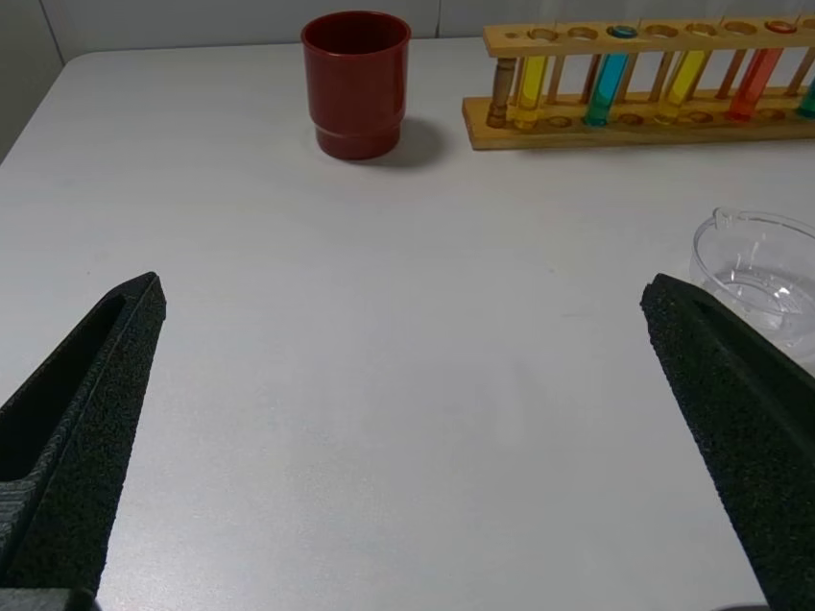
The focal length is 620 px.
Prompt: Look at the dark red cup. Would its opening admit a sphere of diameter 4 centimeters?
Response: yes

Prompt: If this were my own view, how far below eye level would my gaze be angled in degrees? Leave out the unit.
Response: 48

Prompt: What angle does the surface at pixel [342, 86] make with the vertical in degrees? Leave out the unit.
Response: 2

